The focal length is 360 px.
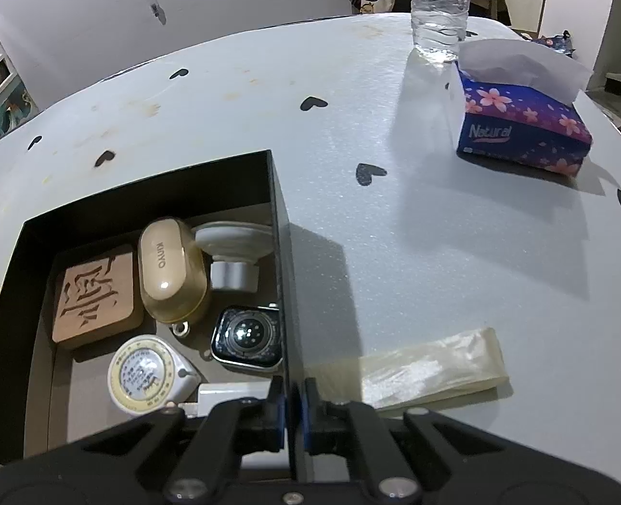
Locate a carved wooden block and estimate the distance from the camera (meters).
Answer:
(95,295), 0.218 meters

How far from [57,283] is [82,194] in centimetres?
13.0

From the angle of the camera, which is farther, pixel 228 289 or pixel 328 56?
pixel 328 56

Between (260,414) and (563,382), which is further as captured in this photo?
(563,382)

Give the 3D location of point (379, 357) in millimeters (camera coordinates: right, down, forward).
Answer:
(39, 58, 191)

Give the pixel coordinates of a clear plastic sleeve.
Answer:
(428, 367)

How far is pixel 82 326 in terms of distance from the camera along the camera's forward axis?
0.672 feet

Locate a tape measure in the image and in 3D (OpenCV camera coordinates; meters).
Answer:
(143, 375), at (-0.098, 0.070, 0.186)

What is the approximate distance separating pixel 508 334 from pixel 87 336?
0.276 meters

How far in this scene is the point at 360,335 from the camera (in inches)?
8.09

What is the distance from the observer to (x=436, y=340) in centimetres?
18.7

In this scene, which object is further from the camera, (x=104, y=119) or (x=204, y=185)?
(x=104, y=119)

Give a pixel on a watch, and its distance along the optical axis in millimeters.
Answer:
(247, 334), 201 millimeters

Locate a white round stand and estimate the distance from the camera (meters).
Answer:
(235, 242), 0.200 meters

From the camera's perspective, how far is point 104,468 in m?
0.050

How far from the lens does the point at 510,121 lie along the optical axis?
23.2 centimetres

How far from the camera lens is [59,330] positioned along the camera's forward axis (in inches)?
8.07

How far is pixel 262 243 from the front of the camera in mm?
204

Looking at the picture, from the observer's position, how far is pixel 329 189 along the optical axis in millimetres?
272

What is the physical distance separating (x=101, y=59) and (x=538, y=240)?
4.131 ft

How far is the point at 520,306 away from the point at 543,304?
0.020 metres

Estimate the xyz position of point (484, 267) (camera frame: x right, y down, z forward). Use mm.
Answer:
(117, 7, 221)

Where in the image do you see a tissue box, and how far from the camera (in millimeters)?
(524, 126), 231 millimeters
